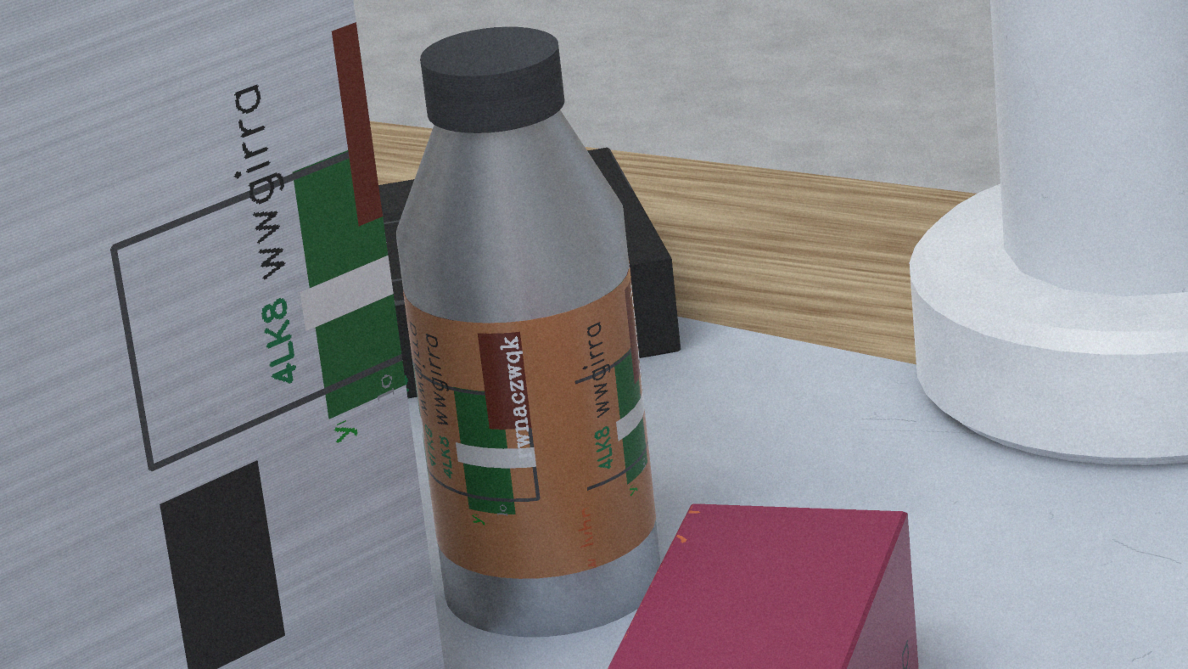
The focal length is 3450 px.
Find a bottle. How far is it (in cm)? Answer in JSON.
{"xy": [524, 349], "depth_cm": 74.4}
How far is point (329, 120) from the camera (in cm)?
67.7
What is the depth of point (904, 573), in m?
0.722
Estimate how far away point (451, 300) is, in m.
0.743
